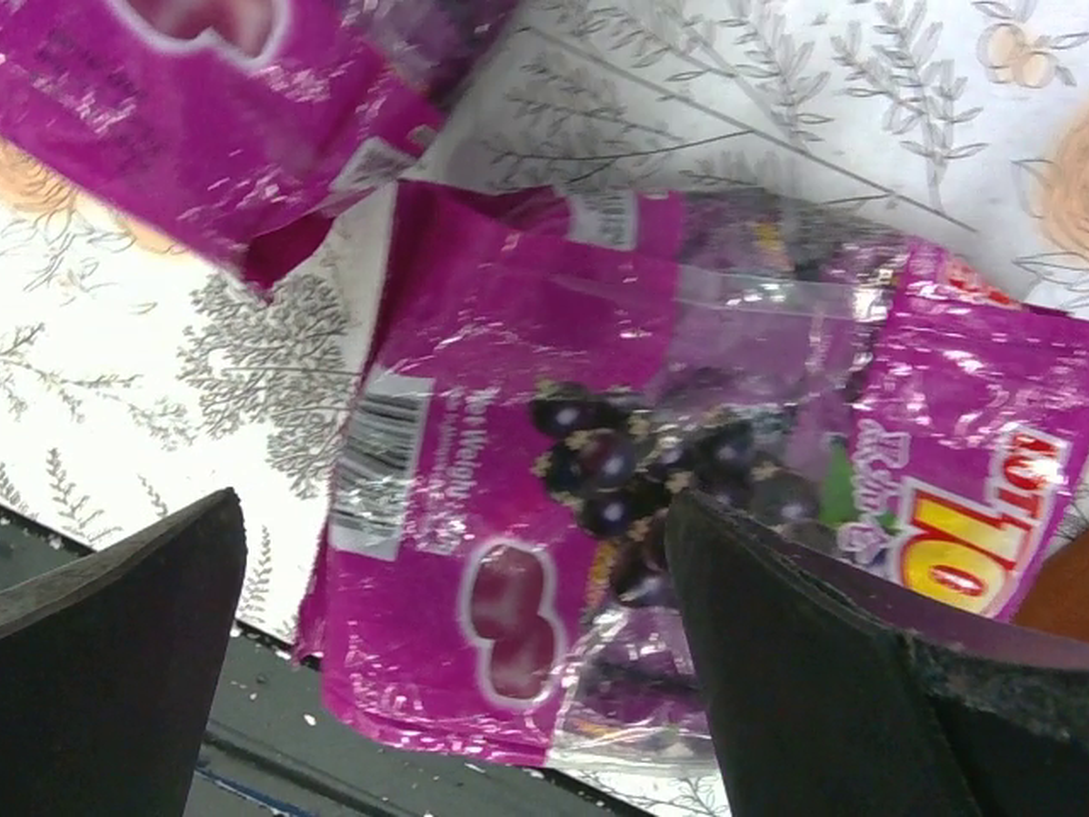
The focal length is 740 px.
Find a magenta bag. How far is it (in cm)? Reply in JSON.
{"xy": [598, 378], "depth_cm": 15.8}
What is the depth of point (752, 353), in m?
0.158
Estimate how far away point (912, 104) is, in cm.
18.1
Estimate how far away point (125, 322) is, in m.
0.217
